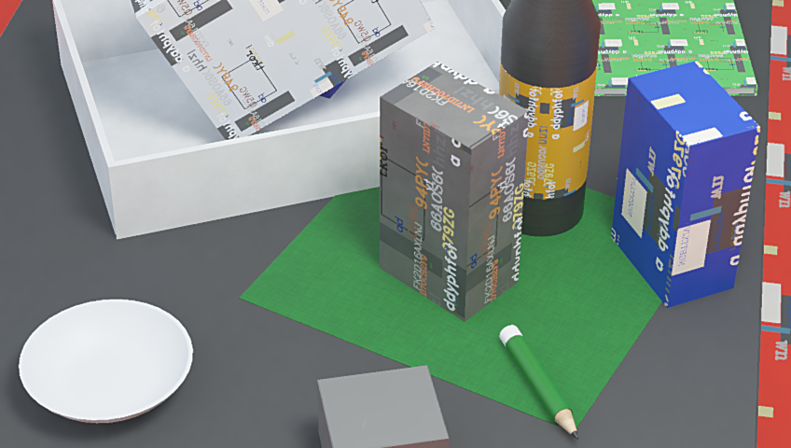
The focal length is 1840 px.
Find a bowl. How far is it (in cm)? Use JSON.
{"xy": [105, 360], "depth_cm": 139.3}
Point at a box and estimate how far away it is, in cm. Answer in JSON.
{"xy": [683, 182], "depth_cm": 136.6}
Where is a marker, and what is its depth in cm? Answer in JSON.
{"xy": [538, 379], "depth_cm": 136.4}
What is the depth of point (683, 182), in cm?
136.6
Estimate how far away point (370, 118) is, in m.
1.511
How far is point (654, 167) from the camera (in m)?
1.404
